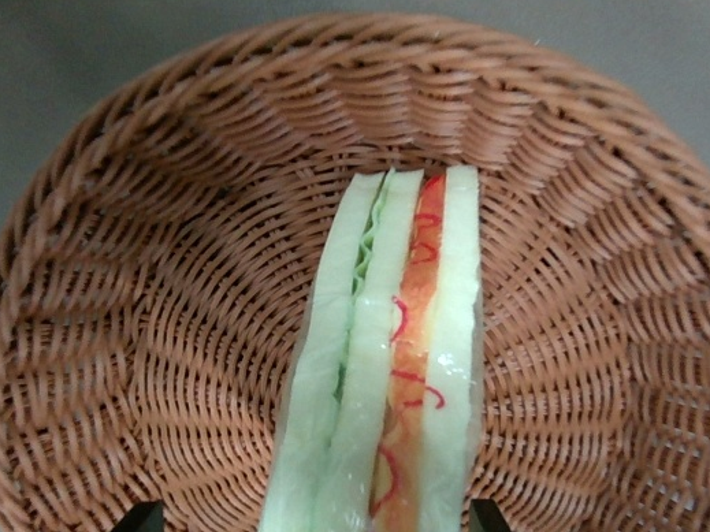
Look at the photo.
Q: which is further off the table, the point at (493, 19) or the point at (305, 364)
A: The point at (305, 364)
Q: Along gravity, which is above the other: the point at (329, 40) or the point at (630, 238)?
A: The point at (329, 40)
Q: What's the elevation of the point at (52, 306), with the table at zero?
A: 42mm
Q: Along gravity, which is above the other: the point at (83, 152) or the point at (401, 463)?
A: The point at (401, 463)
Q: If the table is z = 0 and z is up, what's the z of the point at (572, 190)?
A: 32mm
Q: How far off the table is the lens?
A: 228mm
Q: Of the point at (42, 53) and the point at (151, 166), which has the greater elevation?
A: The point at (151, 166)
